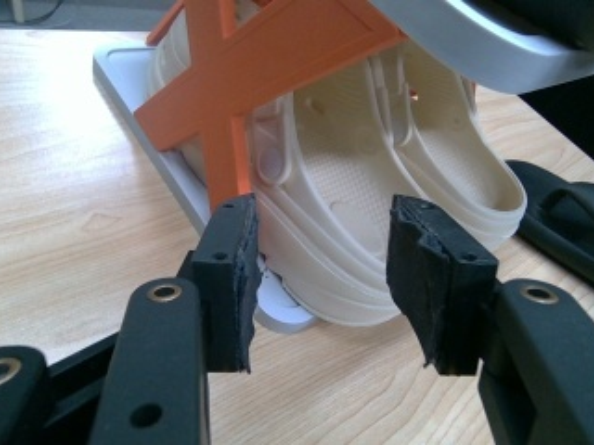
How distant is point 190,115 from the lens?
0.680 ft

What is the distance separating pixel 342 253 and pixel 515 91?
0.101m

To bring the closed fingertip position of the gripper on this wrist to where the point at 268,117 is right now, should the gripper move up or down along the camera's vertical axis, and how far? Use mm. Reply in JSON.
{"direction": "up", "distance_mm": 54}

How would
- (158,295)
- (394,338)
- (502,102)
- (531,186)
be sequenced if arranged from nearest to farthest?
(158,295)
(394,338)
(531,186)
(502,102)

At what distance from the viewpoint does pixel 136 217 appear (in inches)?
9.10

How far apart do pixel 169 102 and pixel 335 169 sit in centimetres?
10.6

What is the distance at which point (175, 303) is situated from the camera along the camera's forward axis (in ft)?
0.227

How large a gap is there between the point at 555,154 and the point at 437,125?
0.289 meters

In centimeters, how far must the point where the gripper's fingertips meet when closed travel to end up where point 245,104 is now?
8.5

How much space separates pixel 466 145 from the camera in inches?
12.05

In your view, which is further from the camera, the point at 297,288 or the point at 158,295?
the point at 297,288

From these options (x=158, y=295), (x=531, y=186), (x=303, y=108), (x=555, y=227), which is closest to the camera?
(x=158, y=295)

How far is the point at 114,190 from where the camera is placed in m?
0.237

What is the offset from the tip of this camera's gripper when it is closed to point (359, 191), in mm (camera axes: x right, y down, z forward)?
(31, -21, 135)

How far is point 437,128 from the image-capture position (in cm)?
31.8

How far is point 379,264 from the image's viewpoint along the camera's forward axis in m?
0.188

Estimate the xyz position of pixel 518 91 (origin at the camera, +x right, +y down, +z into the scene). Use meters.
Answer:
(0.062, -0.036, 0.114)

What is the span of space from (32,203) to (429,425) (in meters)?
0.247

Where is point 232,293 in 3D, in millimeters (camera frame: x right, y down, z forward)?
(-13, 14, 78)

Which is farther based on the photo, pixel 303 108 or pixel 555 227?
pixel 555 227

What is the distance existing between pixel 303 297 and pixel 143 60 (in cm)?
22.7

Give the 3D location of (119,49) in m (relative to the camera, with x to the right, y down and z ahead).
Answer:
(-0.137, -0.134, 0.304)

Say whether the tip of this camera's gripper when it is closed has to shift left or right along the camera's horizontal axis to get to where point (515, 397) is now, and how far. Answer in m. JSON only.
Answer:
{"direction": "right", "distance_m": 0.031}

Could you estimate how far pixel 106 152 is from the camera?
0.252m

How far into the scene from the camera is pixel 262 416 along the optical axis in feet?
0.623

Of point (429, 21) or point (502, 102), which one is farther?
point (502, 102)

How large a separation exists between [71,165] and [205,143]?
0.309 ft
